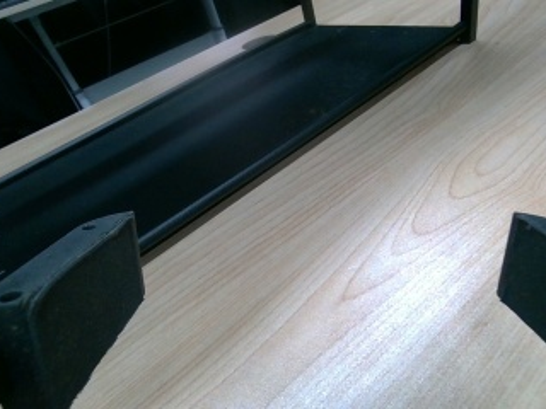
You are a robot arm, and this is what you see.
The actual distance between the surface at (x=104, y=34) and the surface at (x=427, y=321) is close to 64.4 inches.
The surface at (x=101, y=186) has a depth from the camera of 10.6 inches.
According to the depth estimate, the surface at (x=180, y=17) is 60.9 inches from the camera.
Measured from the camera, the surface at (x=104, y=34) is 56.6 inches away.
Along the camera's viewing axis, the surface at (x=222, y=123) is 11.8 inches out.
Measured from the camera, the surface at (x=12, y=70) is 54.0 inches away.
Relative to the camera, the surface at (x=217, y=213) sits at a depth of 9.0 inches.
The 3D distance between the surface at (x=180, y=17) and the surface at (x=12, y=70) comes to 25.9 inches.
